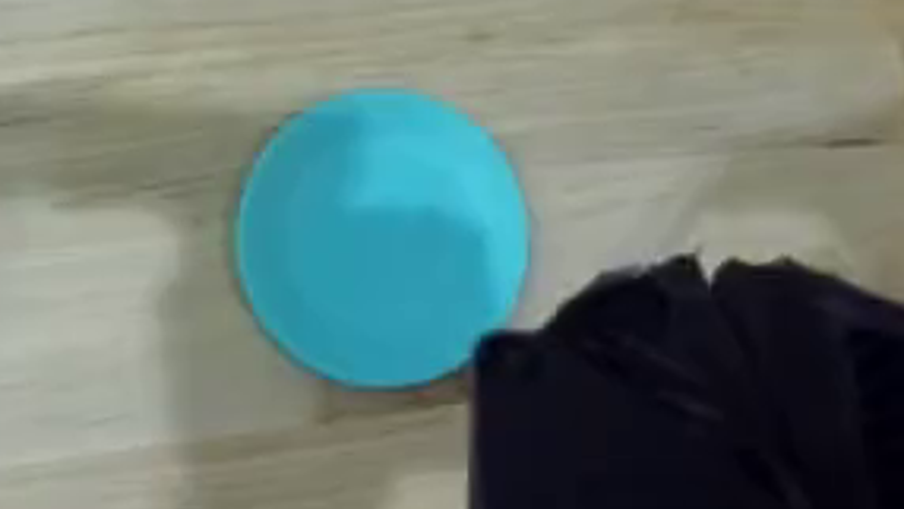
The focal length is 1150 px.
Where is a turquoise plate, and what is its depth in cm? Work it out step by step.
Location: (384, 238)
Endpoints: (232, 238), (529, 238)
Size in pixels = 529 - 232 = 297 px
Real size ≈ 11.7 cm
Depth = focal length * real size / size in pixels = 1150 * 11.7 / 297 = 45.3 cm
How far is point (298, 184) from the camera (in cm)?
44.1
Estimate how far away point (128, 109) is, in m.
0.431
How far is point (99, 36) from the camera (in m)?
0.430
